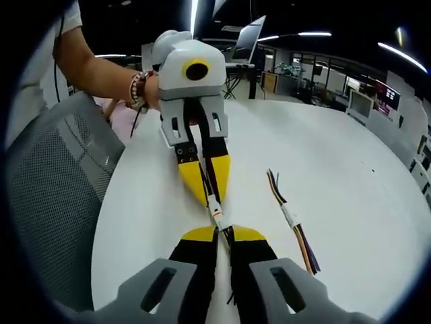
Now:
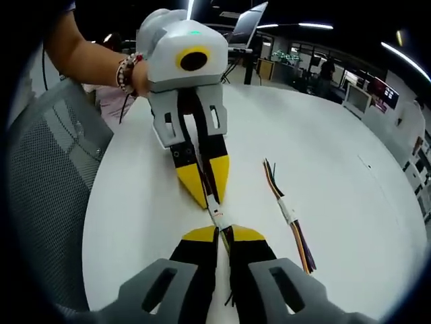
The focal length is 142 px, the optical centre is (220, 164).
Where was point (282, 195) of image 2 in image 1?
[285, 201]
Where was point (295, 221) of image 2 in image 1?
[298, 225]
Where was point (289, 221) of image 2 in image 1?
[292, 225]
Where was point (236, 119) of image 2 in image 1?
[241, 133]
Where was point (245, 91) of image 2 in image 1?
[249, 105]
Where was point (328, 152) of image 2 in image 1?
[330, 159]
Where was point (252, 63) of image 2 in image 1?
[255, 77]
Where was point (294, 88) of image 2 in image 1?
[298, 99]
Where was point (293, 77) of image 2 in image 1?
[297, 88]
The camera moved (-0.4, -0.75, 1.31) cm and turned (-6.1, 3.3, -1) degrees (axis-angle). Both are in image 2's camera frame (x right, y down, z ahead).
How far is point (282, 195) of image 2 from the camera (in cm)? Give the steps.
Match in image 1: (285, 201)
Lens distortion: too large to triangulate
Depth by eye: about 15.9 cm
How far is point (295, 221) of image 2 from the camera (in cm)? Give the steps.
Match in image 1: (298, 225)
Lens distortion: too large to triangulate
Depth by eye: about 13.2 cm
